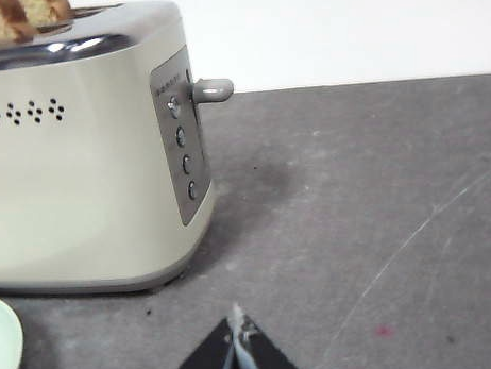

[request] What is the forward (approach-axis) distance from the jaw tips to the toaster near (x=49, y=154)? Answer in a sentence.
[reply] Depth-wise, along the approach, the toaster near (x=49, y=154) lies in front of the fingers by 6.9 inches.
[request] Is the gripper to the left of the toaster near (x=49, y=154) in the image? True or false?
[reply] False
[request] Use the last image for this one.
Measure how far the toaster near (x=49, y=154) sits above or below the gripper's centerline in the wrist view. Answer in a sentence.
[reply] In the gripper's frame, the toaster near (x=49, y=154) sits relative to its pointing line, up or down, at 0.5 inches up.
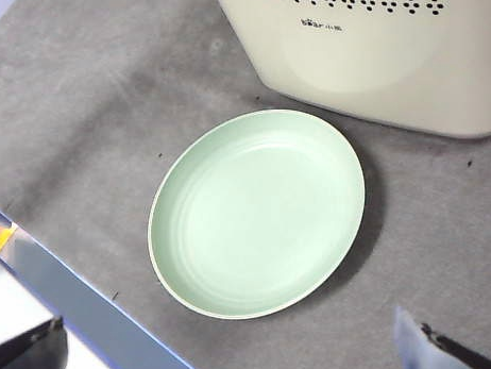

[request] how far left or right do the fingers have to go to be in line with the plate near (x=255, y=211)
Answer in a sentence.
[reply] For the fingers to line up with the plate near (x=255, y=211), the hand should shift 0.7 inches to the right.
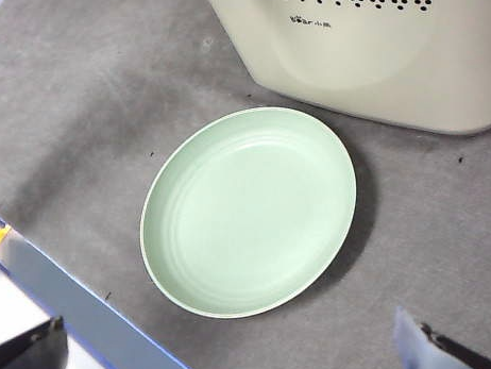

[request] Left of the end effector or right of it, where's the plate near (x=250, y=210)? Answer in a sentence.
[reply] From the hand's current position, the plate near (x=250, y=210) is to the right.
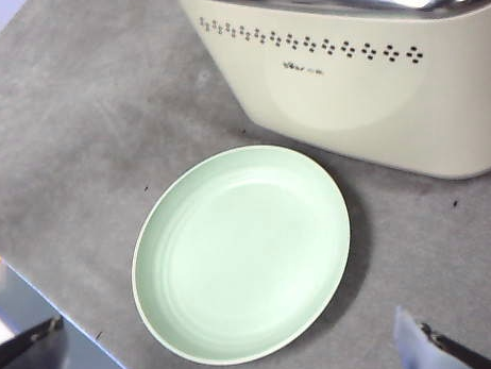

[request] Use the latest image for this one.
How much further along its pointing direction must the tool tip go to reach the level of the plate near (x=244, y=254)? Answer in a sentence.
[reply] The remaining forward travel before the fingers are even with the plate near (x=244, y=254) is 10.6 inches.
